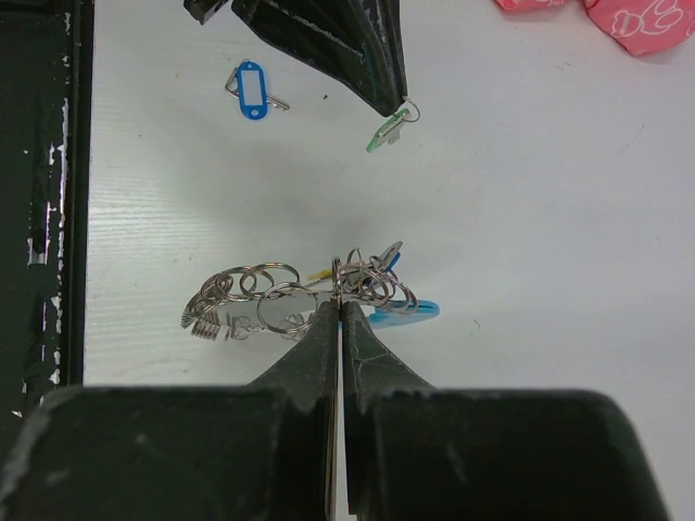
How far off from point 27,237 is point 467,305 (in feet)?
1.11

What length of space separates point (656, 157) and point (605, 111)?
0.08 meters

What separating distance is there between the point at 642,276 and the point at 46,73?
0.56 metres

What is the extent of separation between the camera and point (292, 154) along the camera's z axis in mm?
348

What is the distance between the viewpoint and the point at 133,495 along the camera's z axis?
0.03m

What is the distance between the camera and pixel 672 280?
0.45 metres

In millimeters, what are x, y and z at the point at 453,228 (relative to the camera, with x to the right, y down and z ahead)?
(95, -30, 380)

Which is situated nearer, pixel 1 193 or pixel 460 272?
pixel 1 193

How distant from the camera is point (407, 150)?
38.1 cm

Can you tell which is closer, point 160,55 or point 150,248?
point 150,248

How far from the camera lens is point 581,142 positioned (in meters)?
0.44

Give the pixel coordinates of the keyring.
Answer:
(254, 295)

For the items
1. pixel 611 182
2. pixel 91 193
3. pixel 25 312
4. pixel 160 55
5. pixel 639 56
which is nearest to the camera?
pixel 25 312

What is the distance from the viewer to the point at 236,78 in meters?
0.34

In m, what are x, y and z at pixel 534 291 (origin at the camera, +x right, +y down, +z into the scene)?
(0.175, 0.028, 0.394)

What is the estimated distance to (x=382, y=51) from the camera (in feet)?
0.60

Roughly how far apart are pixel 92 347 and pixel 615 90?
0.57 meters

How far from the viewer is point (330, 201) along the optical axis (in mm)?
351
